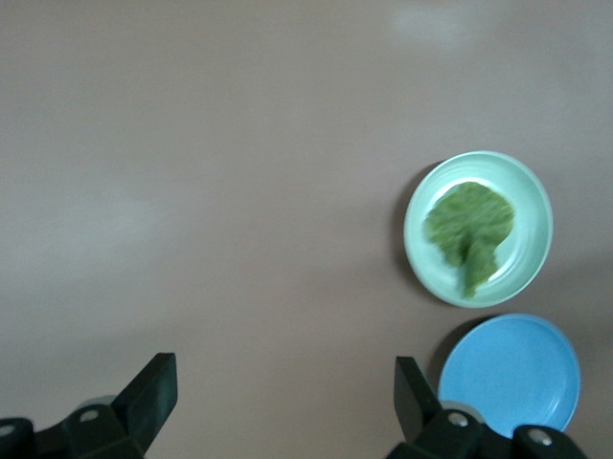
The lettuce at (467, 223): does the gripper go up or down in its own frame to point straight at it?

Move the gripper up.

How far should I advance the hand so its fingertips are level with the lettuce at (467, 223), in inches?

Looks like 12.9 in.

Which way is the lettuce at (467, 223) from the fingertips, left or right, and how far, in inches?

8.6 in to the right, approximately.

